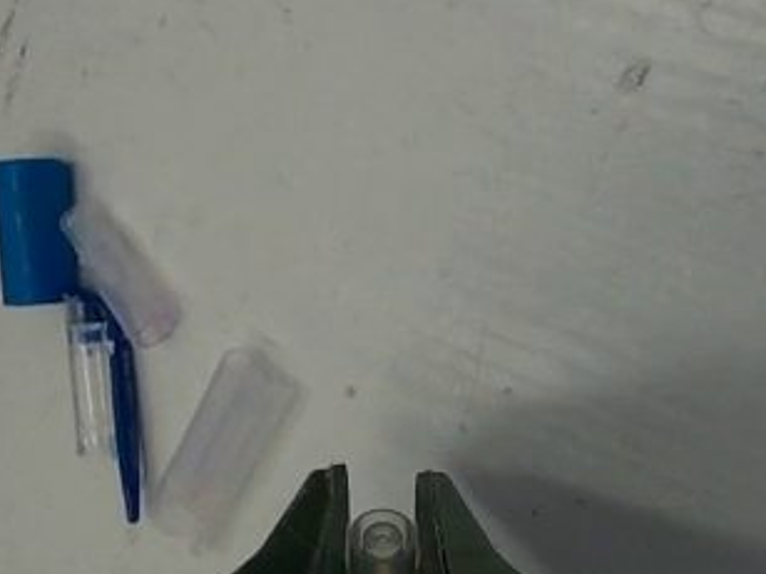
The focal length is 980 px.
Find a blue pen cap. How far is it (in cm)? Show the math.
Location: (33, 232)
Edge pixels: (31, 159), (40, 305)
Span in the image = √((40 − 31)² + (305 − 159)²) = 146 px
Real span ≈ 3.0 cm
Depth = focal length × real span ÷ span in the image = 980 × 3.0 ÷ 146 = 20.1 cm
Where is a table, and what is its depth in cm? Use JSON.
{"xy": [747, 16], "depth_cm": 12.9}
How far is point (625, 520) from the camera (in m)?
0.147
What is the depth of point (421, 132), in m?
0.159
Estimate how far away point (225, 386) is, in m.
0.191
